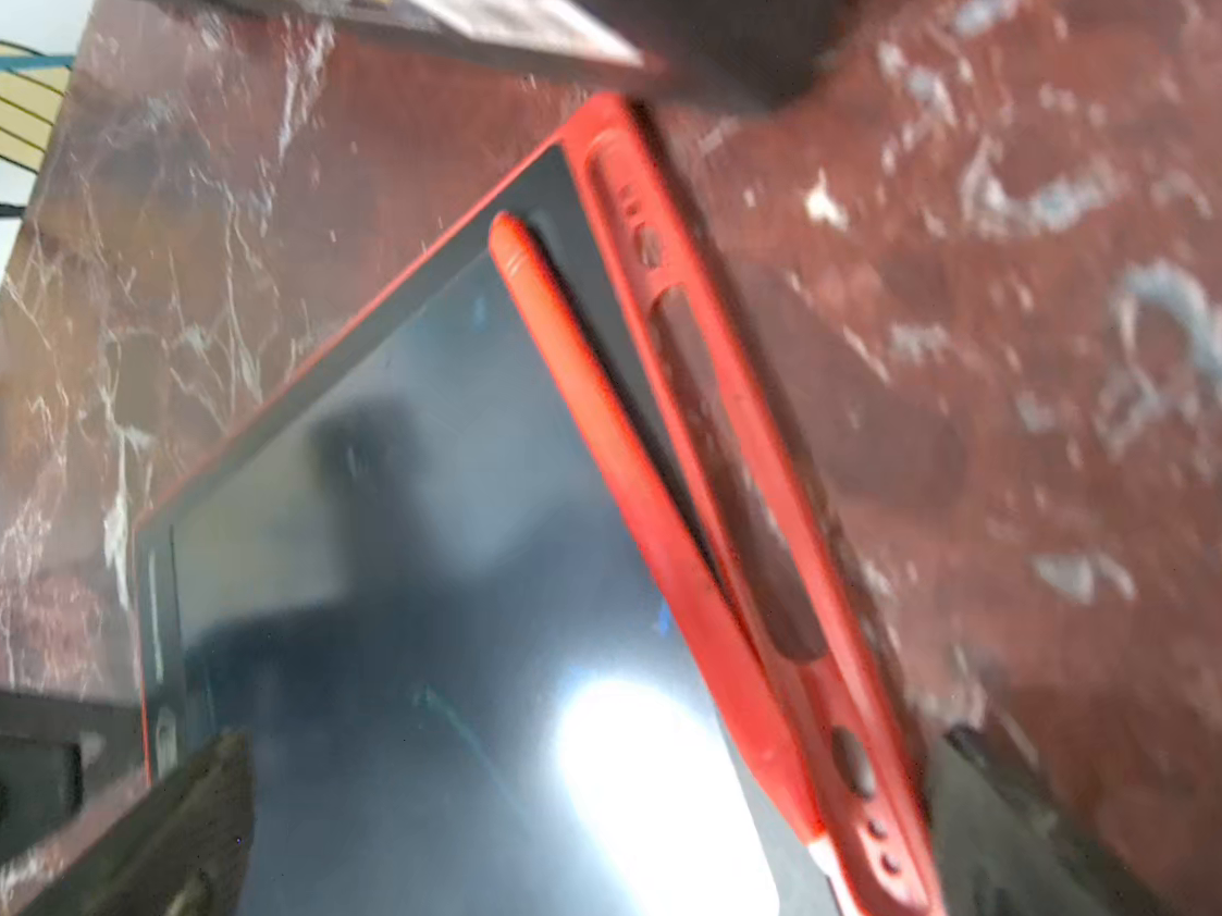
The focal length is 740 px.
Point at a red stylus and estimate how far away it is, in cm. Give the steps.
Location: (714, 638)
Endpoints: (502, 213), (816, 840)
Size in pixels = √((816 − 502)² + (840 − 213)²) = 701 px
True size ≈ 11.3 cm
Distance = focal length × true size ÷ size in pixels = 740 × 11.3 ÷ 701 = 11.9 cm
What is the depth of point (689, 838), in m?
0.115
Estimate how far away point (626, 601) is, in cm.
12.7
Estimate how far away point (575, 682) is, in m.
0.132
